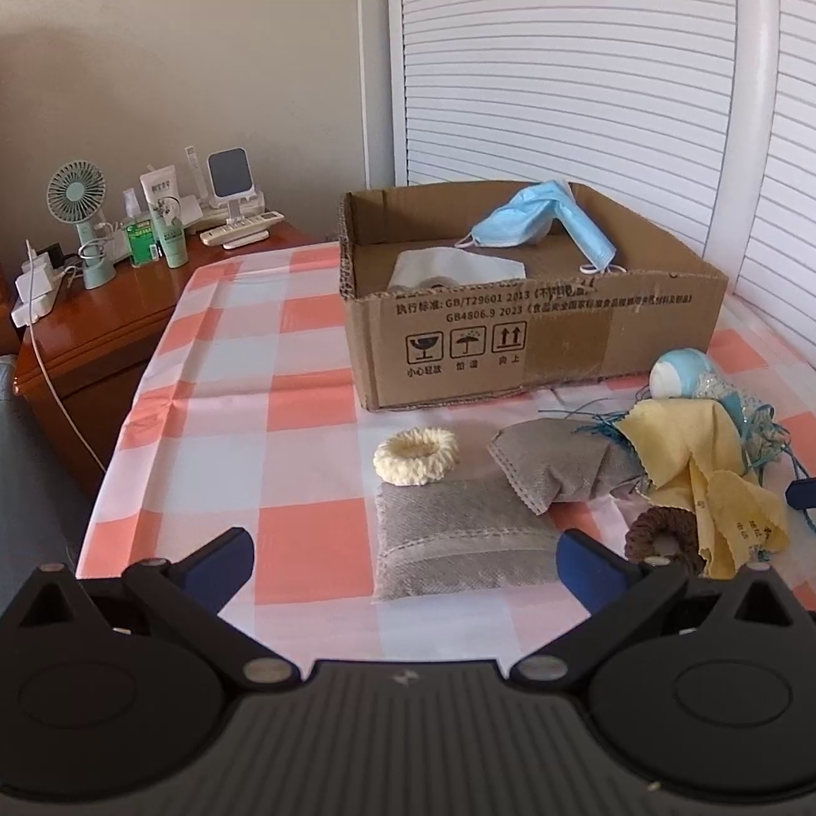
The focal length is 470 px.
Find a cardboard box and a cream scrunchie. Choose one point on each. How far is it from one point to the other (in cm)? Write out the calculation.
Cardboard box: at (461, 344), depth ≈ 25.7 cm
Cream scrunchie: at (418, 454), depth ≈ 24.5 cm
Offset across the image ≈ 6.5 cm
Depth offset = 25.7 − 24.5 = 1.2 cm
Distance = √(offset across the image² + depth offset²) = √(6.5² + 1.2²) = 6.6 cm
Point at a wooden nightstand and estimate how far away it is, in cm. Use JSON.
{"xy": [98, 338], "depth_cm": 48.9}
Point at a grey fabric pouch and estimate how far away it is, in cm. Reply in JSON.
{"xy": [447, 536], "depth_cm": 20.0}
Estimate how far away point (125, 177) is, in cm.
69.6
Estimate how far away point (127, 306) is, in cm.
54.4
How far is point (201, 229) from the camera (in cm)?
73.7
